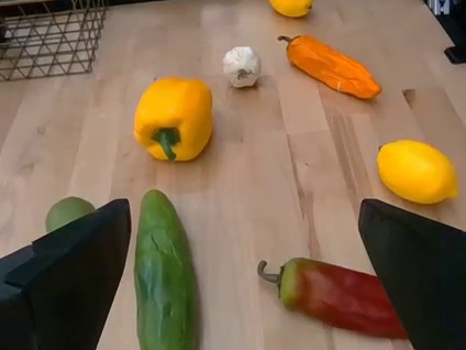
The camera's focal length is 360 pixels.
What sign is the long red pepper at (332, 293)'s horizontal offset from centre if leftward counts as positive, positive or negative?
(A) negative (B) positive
A
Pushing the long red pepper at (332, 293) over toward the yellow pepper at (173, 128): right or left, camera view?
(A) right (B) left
B
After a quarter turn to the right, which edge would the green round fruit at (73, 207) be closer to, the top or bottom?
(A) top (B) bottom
A
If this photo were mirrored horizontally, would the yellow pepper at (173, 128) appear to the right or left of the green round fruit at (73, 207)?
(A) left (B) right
A
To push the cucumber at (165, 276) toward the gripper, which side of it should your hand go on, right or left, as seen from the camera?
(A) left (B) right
A
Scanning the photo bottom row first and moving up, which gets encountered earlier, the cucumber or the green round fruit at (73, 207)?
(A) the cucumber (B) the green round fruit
A
